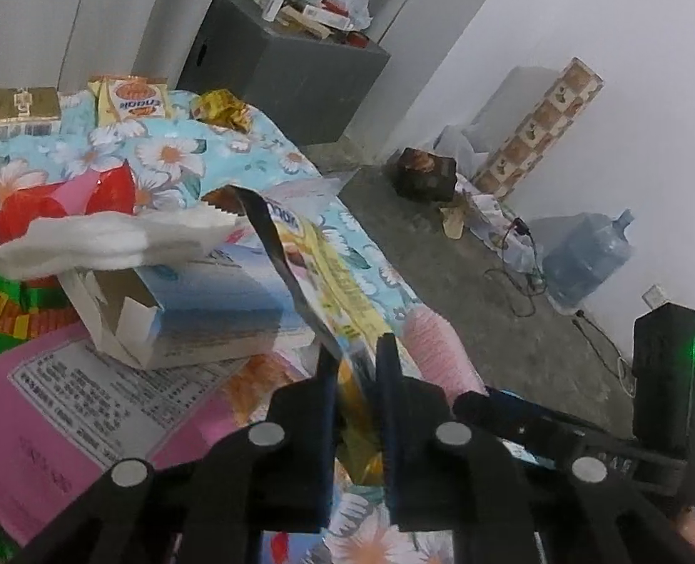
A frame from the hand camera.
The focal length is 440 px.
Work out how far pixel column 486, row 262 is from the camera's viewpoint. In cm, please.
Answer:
155.6 cm.
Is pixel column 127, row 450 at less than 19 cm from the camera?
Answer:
Yes.
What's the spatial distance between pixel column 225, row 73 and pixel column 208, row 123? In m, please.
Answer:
0.799 m.
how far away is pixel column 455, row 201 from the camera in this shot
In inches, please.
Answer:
62.9 in.
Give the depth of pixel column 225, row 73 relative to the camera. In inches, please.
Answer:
43.4 in.
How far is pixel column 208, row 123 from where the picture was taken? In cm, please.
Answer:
44.3 cm.
